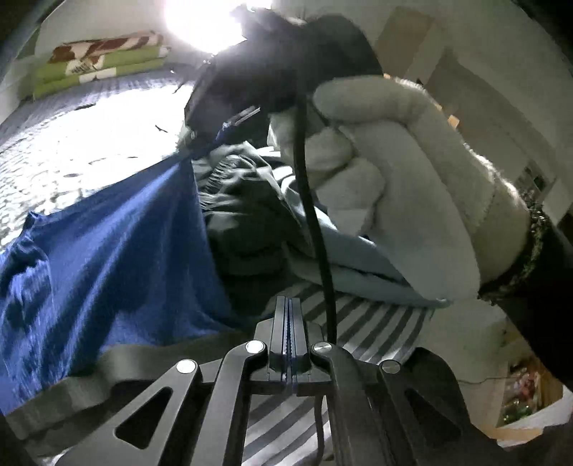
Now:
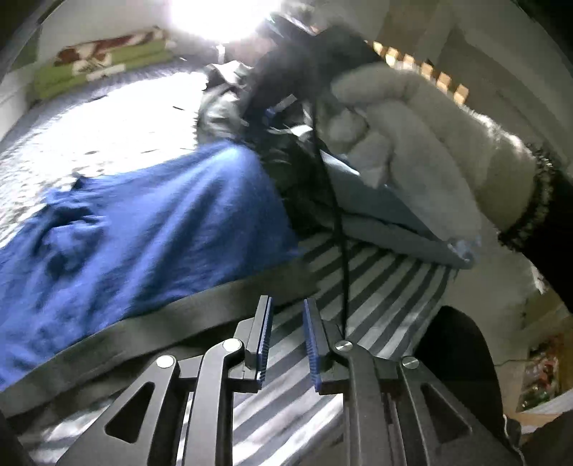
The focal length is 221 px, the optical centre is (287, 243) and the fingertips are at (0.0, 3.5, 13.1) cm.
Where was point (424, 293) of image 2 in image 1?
[398, 337]
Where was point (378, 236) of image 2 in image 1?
[354, 286]
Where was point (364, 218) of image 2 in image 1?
[342, 268]
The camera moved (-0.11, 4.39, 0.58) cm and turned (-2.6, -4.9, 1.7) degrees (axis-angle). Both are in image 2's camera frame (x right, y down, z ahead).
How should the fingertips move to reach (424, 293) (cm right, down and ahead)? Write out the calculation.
Match in image 1: (398, 337)
Lens distortion: too large to triangulate
Depth ≈ 21.2 cm
Right of the camera ≈ 15.6 cm
Down from the camera ≈ 5.7 cm
From the fingertips = (right, down, depth) - fingertips = (15.6, 5.7, 21.2) - (0.0, 3.5, 13.1) = (15.6, 2.2, 8.1) cm
Between the fingers? no
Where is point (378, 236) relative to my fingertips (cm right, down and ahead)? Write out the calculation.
Match in image 1: (354, 286)
Lens distortion: too large to triangulate
Depth ≈ 23.8 cm
Right of the camera ≈ 10.4 cm
Down from the camera ≈ -0.8 cm
From the fingertips = (right, down, depth) - fingertips = (10.4, -0.8, 23.8) - (0.0, 3.5, 13.1) = (10.4, -4.3, 10.7) cm
Between the fingers? no
